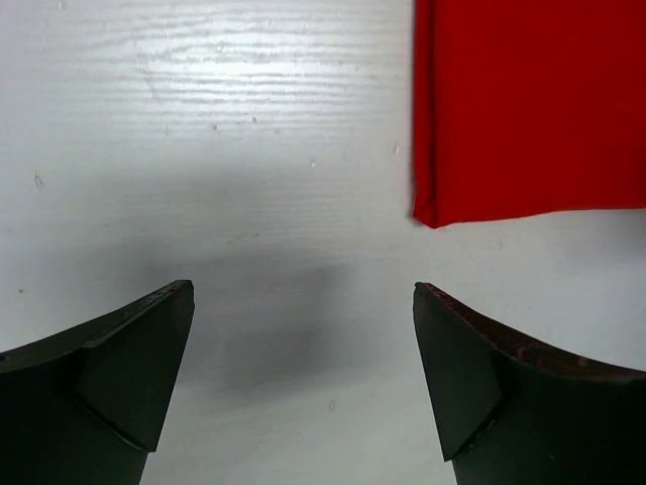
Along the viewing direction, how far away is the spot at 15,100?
16.2 centimetres
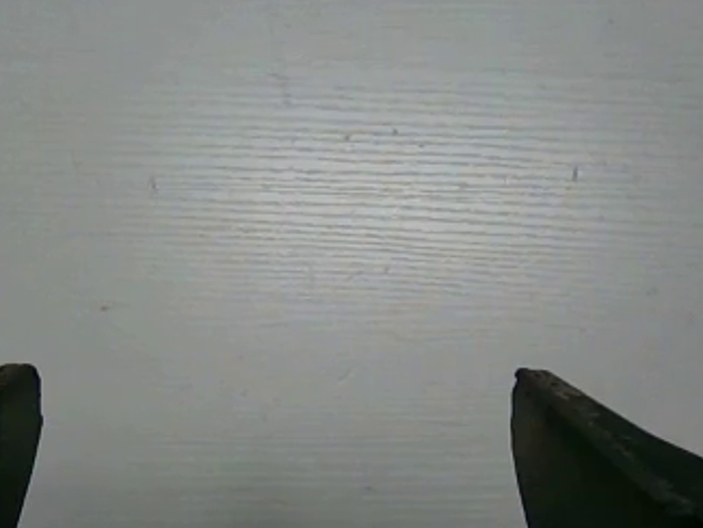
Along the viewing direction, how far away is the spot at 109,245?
33.0 centimetres
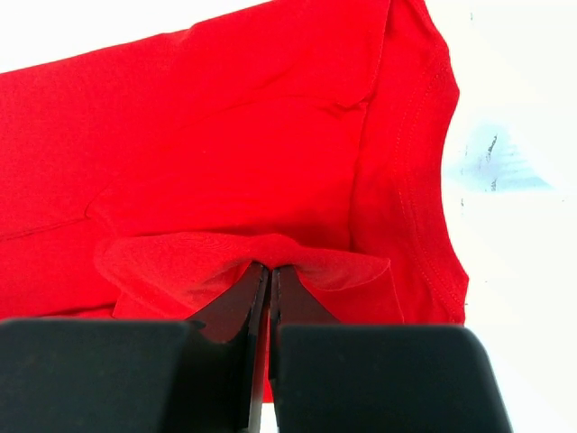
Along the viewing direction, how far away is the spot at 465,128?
22.9 centimetres
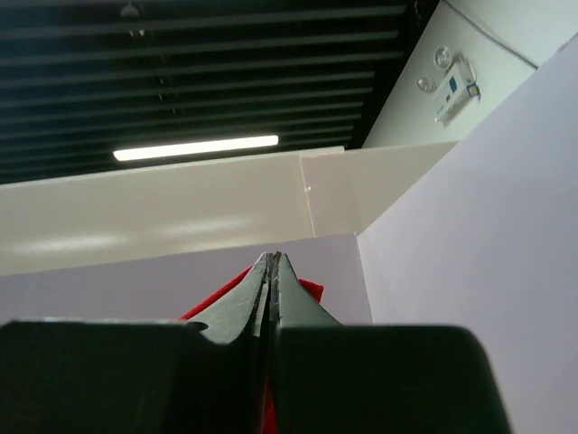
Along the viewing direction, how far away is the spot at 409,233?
63.2 centimetres
